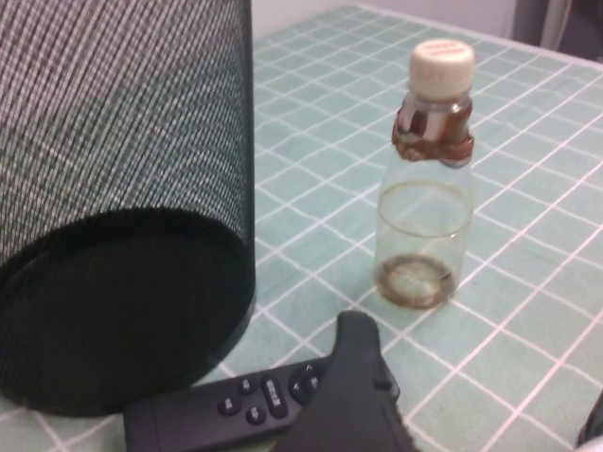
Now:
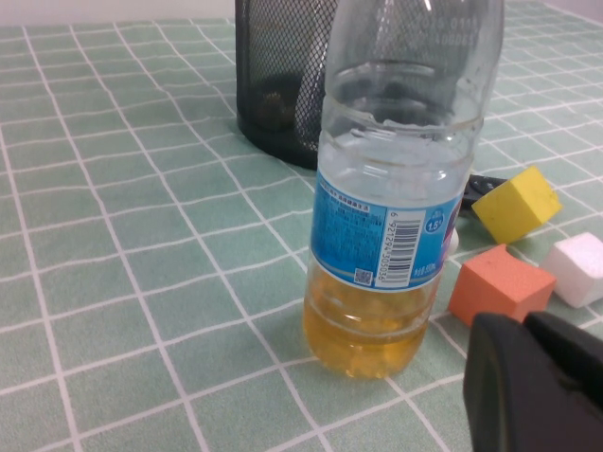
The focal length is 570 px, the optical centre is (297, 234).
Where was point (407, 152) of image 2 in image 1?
out of view
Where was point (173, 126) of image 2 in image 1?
out of view
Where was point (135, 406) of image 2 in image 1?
out of view
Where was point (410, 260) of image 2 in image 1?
out of view
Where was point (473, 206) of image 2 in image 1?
out of view
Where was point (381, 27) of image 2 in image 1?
out of view
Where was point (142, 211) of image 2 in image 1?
out of view
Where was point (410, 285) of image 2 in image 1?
out of view
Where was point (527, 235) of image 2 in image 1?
out of view
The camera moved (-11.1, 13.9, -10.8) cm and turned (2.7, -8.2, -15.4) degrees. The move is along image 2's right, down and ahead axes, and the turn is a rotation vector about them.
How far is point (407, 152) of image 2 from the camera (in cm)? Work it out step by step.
Match in image 1: out of view, so can't triangulate
Depth by eye: about 20.6 cm
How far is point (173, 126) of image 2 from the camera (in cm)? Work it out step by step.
Match in image 1: out of view, so can't triangulate
Depth by eye: about 47.7 cm
